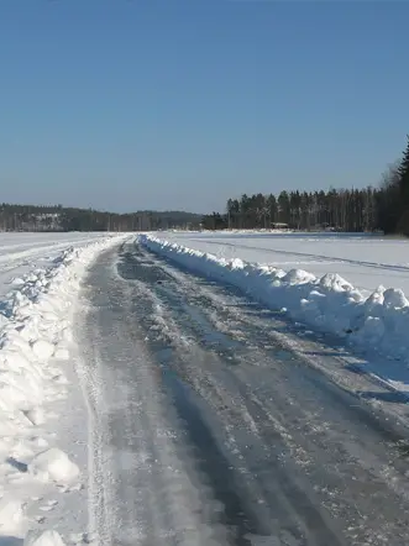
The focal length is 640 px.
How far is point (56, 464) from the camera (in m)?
4.83
